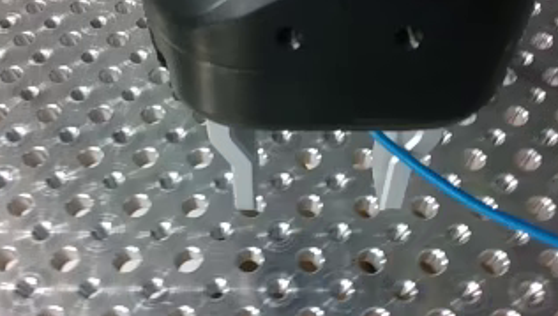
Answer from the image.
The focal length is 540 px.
How far is the spot at (x=55, y=122) located from the spot at (x=156, y=249)? No need to be exact. The actual distance between the spot at (x=55, y=122) and the spot at (x=156, y=249) is close to 7 centimetres.
Q: distance between the spot at (x=0, y=161) and the spot at (x=433, y=212)? No need to be exact. Straight-line distance, the spot at (x=0, y=161) to the spot at (x=433, y=212): 16 centimetres.
Would you say the spot at (x=512, y=267) sits under 10 centimetres away from the camera? Write 1 for yes and 0 for no. 0
Distance of the spot at (x=0, y=161) from the lens? No need to be exact. The spot at (x=0, y=161) has a depth from the camera of 20 centimetres.
Find the distance between the spot at (x=504, y=249) and the camera. No need to be exact. Looking through the camera, the spot at (x=504, y=249) is about 18 centimetres away.
what depth is the spot at (x=433, y=212) at
No need to be exact. The spot at (x=433, y=212) is at a depth of 19 centimetres.
